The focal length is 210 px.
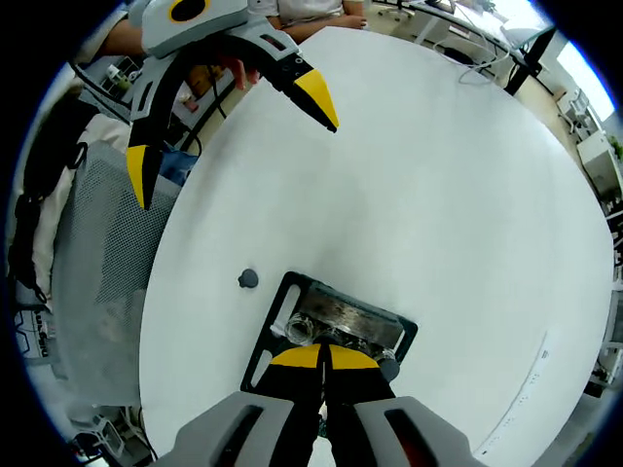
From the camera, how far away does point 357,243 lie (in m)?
0.193

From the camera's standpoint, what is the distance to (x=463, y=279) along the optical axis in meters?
0.177

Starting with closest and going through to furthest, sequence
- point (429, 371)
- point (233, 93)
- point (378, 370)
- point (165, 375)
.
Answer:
point (378, 370), point (429, 371), point (165, 375), point (233, 93)

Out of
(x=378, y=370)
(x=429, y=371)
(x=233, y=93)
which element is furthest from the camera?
(x=233, y=93)

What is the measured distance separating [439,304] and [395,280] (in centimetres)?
5.5

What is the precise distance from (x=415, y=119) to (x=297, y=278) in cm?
24.2

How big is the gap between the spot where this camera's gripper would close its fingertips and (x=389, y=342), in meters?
0.050

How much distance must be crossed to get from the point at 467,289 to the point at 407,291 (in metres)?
0.073

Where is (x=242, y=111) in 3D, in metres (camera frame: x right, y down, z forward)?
(-0.111, -0.193, 0.232)

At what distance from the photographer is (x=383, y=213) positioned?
19.4 cm

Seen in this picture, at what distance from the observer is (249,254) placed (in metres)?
0.201

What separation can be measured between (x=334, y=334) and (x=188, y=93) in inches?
61.00

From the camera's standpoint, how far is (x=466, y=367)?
16.0 centimetres

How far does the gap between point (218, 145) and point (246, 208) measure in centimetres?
11.2

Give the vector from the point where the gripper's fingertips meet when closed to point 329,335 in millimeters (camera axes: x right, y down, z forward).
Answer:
(2, 0, 9)

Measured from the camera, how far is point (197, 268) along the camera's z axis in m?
0.205

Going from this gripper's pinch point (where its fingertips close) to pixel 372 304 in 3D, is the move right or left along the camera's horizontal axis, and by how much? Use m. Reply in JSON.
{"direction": "right", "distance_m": 0.044}

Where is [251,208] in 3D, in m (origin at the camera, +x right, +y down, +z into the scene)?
(-0.073, -0.040, 0.208)

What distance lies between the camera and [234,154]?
22.1 centimetres

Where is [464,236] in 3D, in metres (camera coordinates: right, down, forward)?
(0.155, -0.010, 0.183)

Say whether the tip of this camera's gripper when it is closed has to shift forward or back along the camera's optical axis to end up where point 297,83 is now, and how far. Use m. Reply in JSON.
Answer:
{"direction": "back", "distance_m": 0.020}

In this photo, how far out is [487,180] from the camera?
18.8 centimetres

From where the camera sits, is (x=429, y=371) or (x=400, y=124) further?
(x=400, y=124)

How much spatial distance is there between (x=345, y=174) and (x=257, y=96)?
19.1 cm

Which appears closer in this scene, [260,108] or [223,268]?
[223,268]

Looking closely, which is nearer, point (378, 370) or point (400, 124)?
point (378, 370)

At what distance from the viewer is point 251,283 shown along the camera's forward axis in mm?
185
